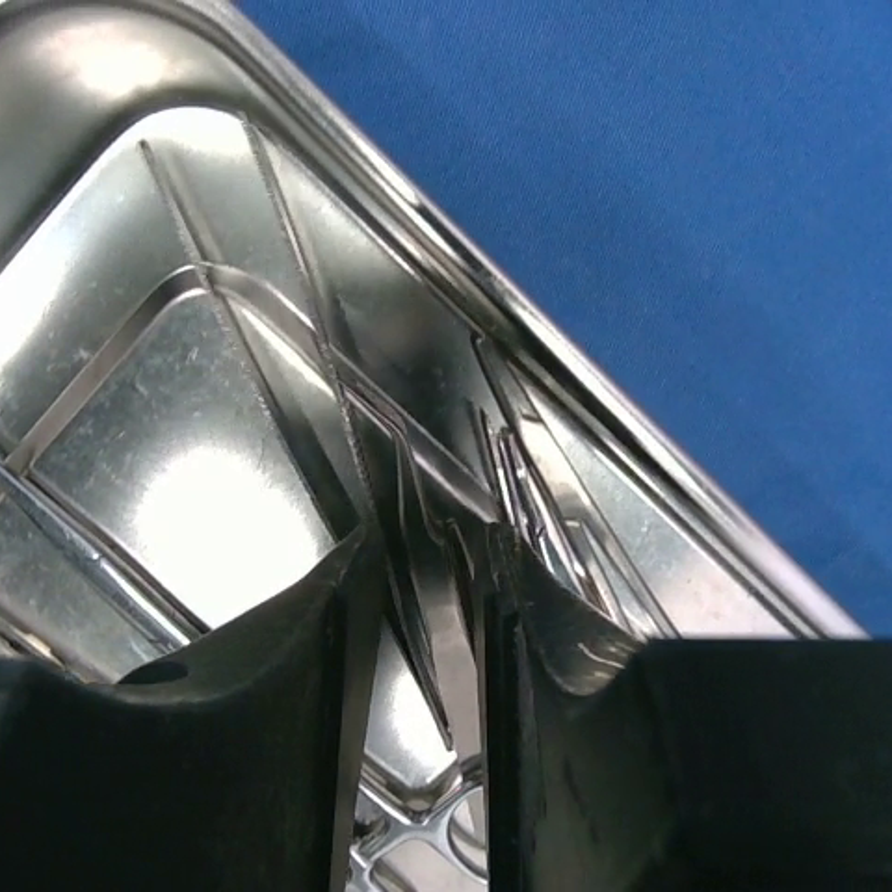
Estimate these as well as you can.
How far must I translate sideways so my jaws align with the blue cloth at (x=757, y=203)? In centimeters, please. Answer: Close to 6.9 centimeters to the right.
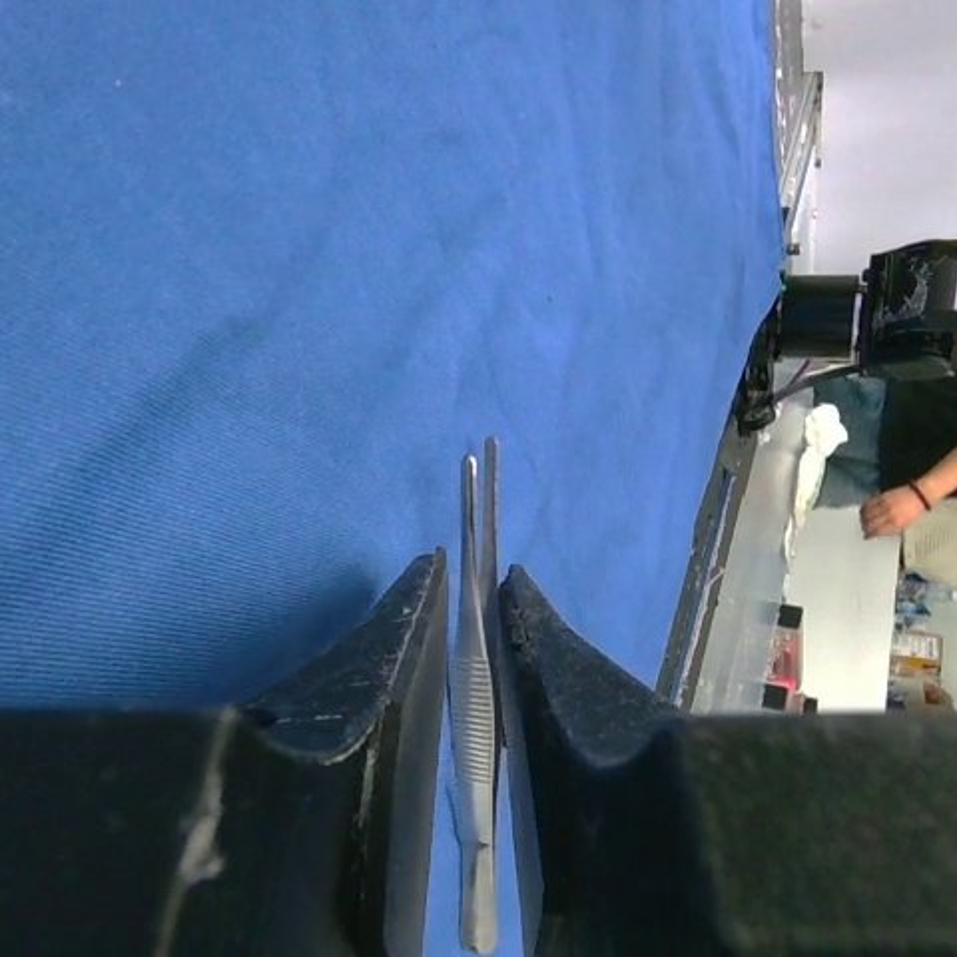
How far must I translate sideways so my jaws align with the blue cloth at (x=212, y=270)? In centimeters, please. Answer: Close to 3.7 centimeters to the left.
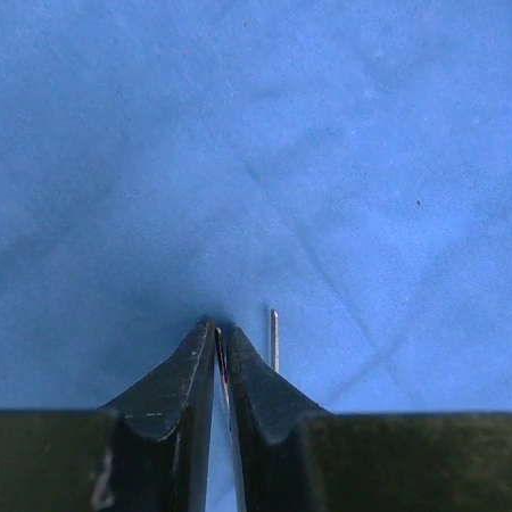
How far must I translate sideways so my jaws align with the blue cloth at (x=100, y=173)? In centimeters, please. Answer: Close to 3.1 centimeters to the left.
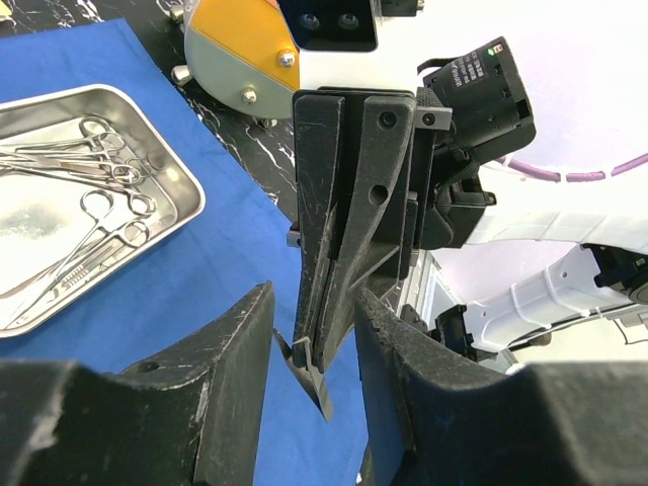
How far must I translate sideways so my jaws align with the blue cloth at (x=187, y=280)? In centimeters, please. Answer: Close to 13.4 centimeters to the left.
